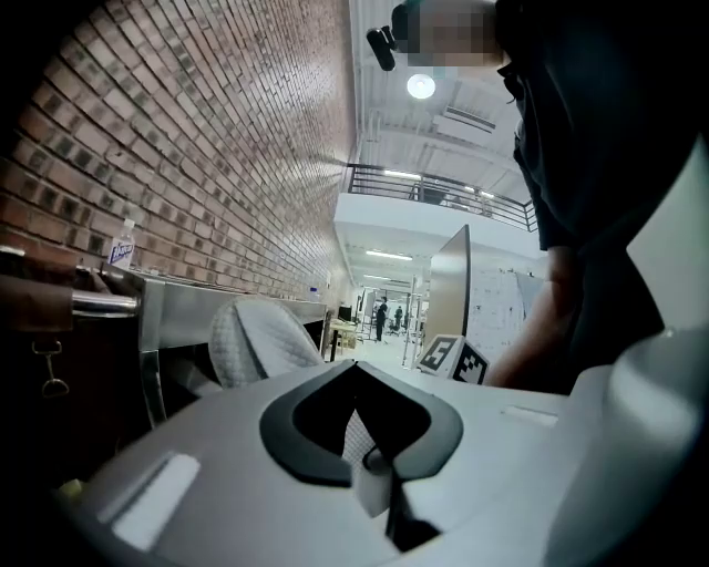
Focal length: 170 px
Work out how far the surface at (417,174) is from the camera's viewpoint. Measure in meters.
Around 3.131 m
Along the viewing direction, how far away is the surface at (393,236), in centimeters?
Around 313.0 cm
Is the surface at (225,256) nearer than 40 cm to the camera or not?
No
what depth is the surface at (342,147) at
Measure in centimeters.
Around 252.9 cm
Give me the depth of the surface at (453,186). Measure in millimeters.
Around 3118 mm
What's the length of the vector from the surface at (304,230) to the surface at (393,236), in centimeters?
Around 197.7 cm
